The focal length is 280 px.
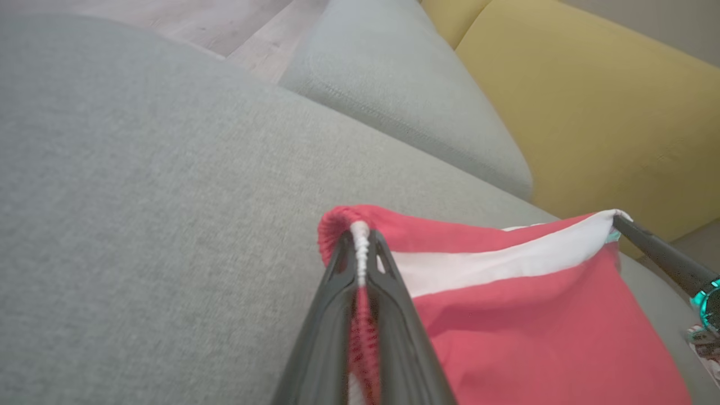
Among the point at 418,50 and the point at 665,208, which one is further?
the point at 418,50

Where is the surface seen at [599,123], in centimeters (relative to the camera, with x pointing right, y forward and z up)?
(49.9, 55.2, 19.0)

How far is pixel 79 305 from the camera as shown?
0.332 ft

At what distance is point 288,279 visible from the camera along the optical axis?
14.5cm

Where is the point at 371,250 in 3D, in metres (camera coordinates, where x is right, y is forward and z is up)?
(0.004, 0.091, -0.012)

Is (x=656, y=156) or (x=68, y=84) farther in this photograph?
(x=656, y=156)

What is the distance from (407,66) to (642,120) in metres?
0.453

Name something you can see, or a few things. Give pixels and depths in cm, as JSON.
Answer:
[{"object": "yellow backrest", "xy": [590, 113], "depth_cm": 57.9}]

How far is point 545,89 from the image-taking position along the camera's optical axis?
0.715 metres

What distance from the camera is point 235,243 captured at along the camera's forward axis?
0.145 metres

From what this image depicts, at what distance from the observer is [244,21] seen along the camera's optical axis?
1.243 m

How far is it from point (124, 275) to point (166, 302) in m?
0.022

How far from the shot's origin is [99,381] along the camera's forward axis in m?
0.091

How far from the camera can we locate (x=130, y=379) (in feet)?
0.312

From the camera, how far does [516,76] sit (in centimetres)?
84.3

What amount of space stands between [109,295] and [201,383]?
0.052 m

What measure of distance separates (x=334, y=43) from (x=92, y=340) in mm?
566

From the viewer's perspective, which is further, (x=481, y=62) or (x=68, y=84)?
(x=481, y=62)
